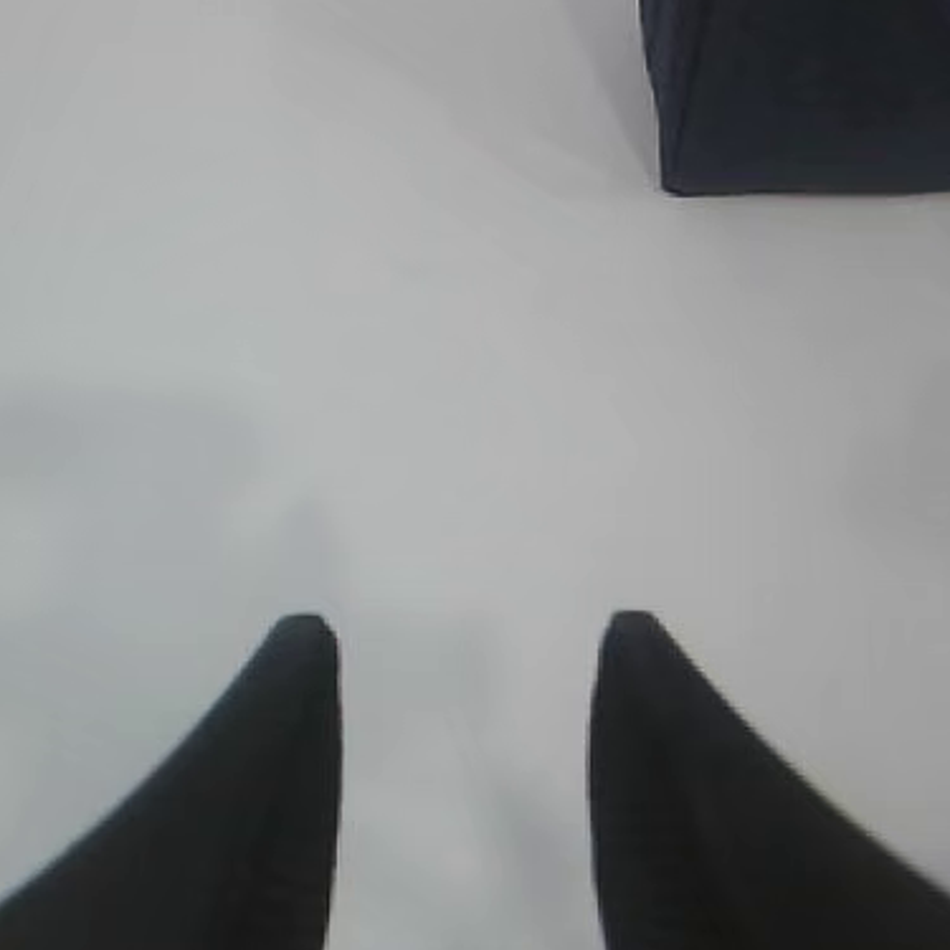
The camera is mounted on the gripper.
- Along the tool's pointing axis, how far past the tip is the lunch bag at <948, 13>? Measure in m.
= 0.225
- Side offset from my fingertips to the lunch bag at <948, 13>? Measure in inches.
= right 4.8
